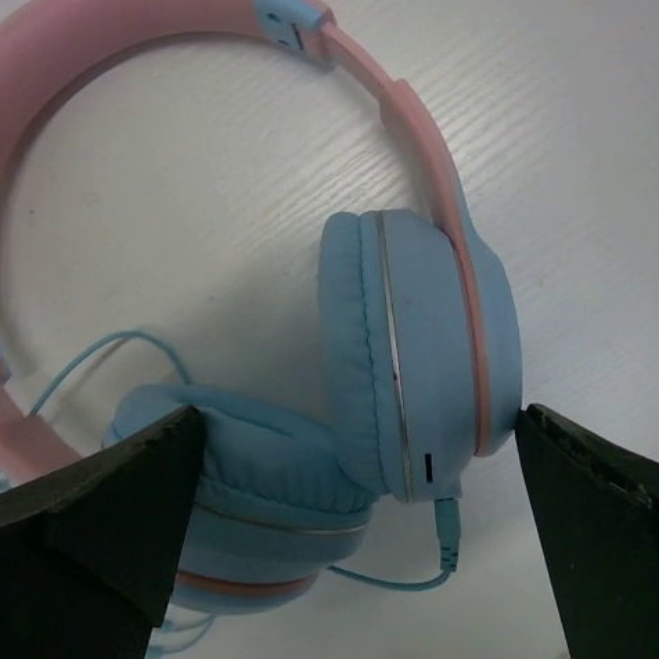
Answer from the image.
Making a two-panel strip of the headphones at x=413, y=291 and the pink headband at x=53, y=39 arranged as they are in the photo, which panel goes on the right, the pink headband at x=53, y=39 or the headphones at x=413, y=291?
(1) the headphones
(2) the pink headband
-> (1)
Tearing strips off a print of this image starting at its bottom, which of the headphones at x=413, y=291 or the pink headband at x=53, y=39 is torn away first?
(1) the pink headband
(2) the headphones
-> (2)
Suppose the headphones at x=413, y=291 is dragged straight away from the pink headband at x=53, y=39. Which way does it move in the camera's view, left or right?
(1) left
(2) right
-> (2)
